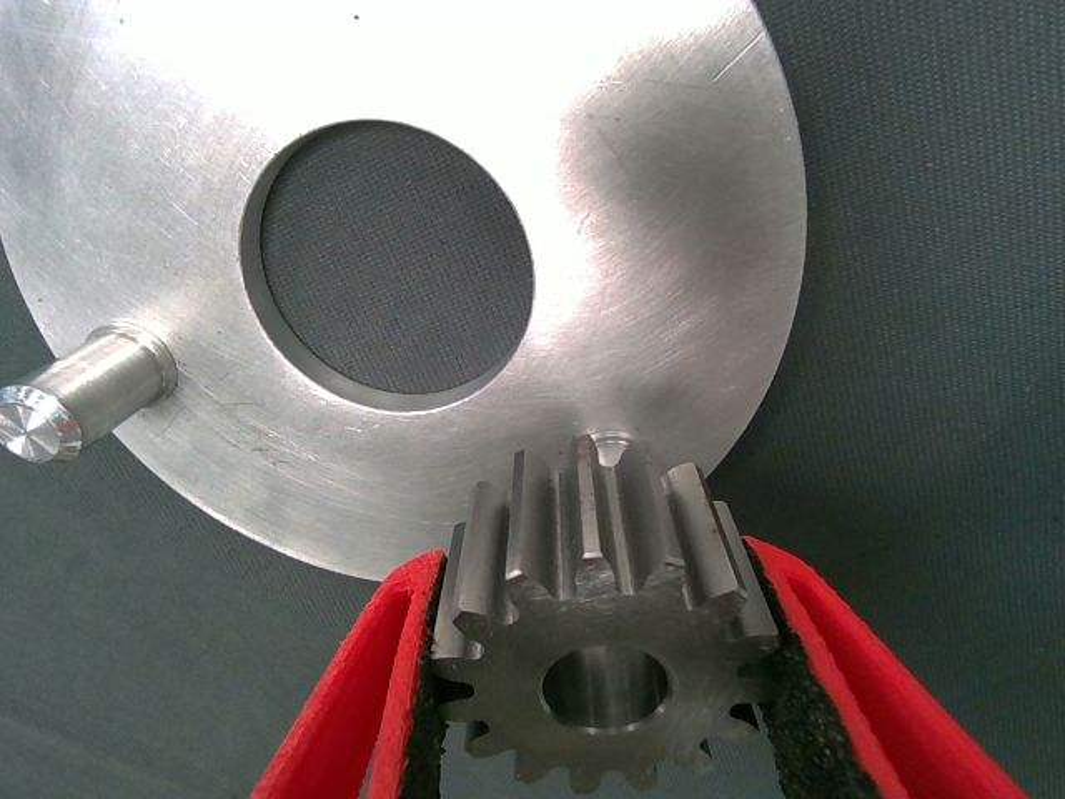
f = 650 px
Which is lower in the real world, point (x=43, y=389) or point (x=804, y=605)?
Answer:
point (x=43, y=389)
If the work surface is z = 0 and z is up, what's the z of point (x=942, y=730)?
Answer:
about 6.8 cm
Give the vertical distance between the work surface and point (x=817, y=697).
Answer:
about 6.3 cm
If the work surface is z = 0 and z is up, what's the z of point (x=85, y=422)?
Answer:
about 2.8 cm
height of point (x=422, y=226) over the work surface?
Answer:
about 0.0 cm
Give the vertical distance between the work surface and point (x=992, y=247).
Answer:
about 0.0 cm
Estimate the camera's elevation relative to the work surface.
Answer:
about 11.0 cm
